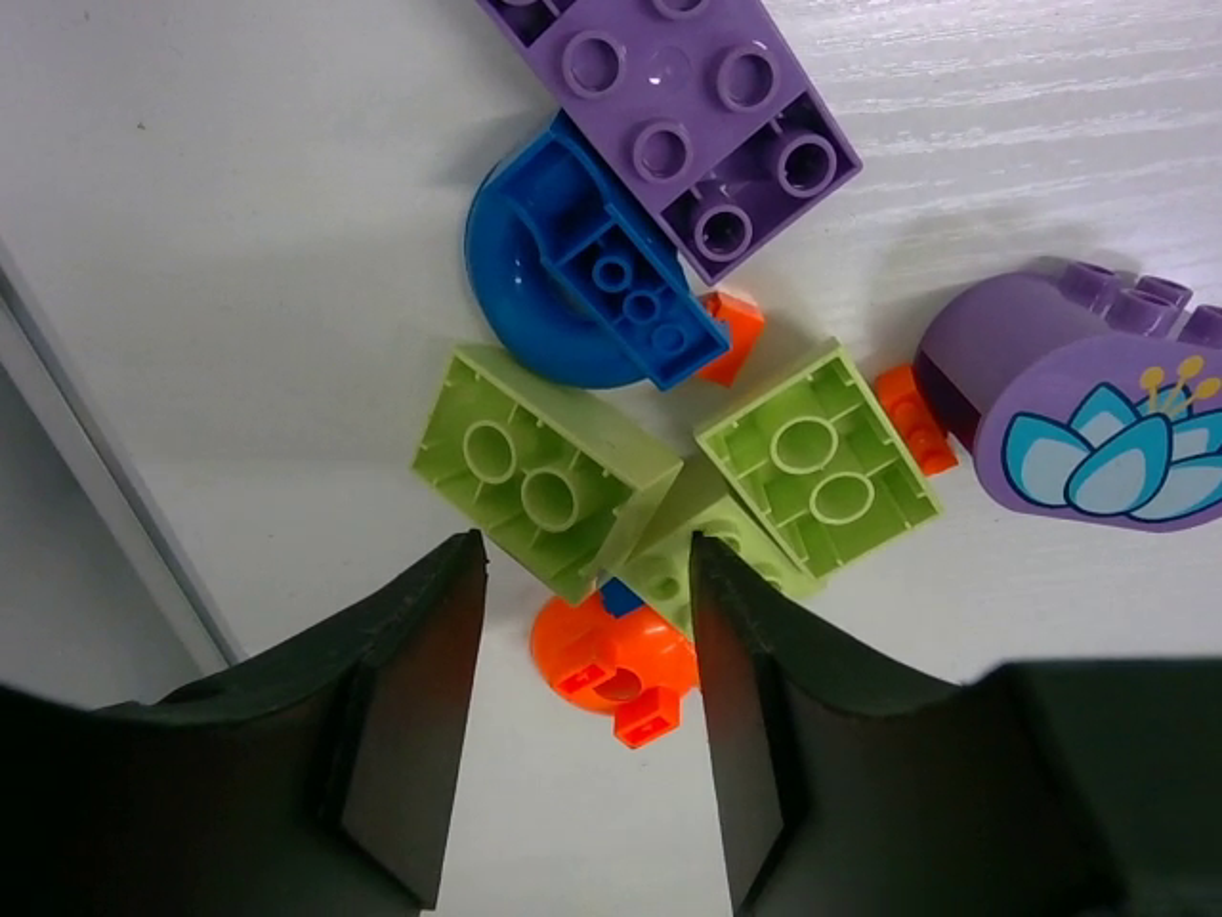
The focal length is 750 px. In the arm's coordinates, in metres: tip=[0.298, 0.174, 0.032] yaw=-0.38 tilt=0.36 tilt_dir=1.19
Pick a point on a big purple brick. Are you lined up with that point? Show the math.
Big purple brick: at (690, 94)
Going straight down, the gripper lands at: (584, 552)
Error right in the picture ≈ 0.018 m
Error up in the picture ≈ 0.082 m
Picture right, in the arm's axes = (cos(yaw), sin(yaw)) = (cos(-0.38), sin(-0.38)) = (0.929, -0.371)
Picture up, in the arm's axes = (-sin(yaw), cos(yaw)) = (0.371, 0.929)
Move = error right · picture right + error up · picture up = 0.018 · (0.929, -0.371) + 0.082 · (0.371, 0.929) = (0.047, 0.070) m
Target = tip + move = (0.298, 0.174) + (0.047, 0.070) = (0.345, 0.244) m
Length of the move = √(0.047² + 0.070²) = 0.084 m
Lined up (within 0.02 m)? 0.084 ≥ 0.02, so no
